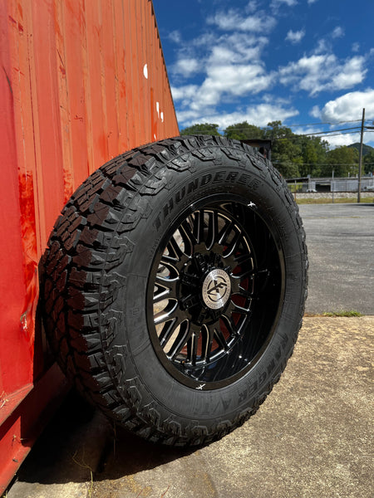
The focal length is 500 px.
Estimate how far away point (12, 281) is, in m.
1.161
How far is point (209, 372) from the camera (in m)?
1.460
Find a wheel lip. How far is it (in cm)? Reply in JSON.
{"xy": [152, 279], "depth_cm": 123.0}
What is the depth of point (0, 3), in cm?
109.7
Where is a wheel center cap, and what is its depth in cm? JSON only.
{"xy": [216, 289], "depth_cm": 145.0}
